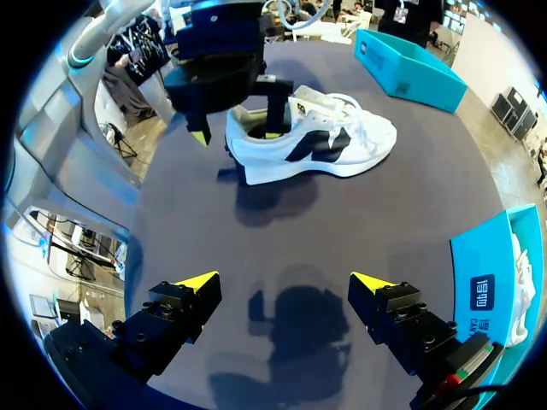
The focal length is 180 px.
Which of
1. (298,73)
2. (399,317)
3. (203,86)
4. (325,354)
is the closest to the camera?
(399,317)

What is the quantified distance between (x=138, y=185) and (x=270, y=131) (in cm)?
70.9

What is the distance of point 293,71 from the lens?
447mm

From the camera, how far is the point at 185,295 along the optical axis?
6.6 cm

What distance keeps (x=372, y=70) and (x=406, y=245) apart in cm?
55.2

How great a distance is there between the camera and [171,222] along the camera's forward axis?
0.284 meters

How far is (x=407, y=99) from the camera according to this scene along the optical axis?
1.199 ft

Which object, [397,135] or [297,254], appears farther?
[397,135]

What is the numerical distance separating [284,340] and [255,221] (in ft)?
0.594

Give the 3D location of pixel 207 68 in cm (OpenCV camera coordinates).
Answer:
(-5.5, -10.0, 8.9)

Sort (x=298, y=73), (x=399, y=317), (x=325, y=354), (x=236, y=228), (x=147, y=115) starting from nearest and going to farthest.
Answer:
(x=399, y=317), (x=325, y=354), (x=236, y=228), (x=298, y=73), (x=147, y=115)

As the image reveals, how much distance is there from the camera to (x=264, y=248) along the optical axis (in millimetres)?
253

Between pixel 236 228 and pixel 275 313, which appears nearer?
pixel 275 313

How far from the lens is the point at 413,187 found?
0.870ft

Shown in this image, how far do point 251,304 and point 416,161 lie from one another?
0.393 meters

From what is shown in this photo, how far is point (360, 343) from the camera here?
0.186 m

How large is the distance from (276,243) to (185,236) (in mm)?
158

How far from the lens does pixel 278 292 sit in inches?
8.96

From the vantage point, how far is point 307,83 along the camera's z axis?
40.8 centimetres

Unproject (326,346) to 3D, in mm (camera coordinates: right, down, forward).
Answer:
(57, 188, 191)

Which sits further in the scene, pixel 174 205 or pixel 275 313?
pixel 174 205

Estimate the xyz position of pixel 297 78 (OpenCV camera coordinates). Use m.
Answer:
(0.034, -0.388, 0.424)

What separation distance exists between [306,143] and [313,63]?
0.491 m
